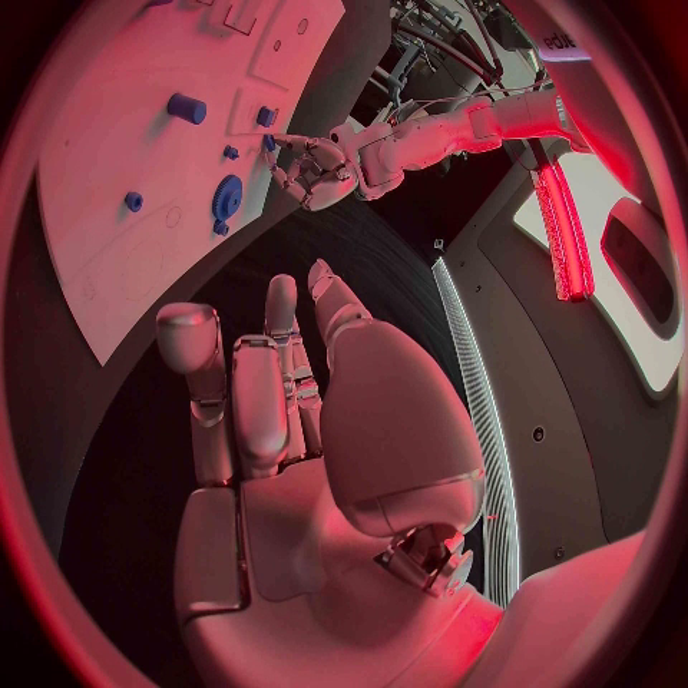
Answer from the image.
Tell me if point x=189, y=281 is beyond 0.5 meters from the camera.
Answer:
Nope.
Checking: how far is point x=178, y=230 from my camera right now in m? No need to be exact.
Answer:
0.2 meters.
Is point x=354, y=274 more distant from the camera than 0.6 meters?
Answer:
Yep.
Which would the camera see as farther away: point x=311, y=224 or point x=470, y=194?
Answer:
Point x=470, y=194.
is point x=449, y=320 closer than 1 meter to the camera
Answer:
Nope.
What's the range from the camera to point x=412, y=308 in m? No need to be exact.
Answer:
1.7 meters.
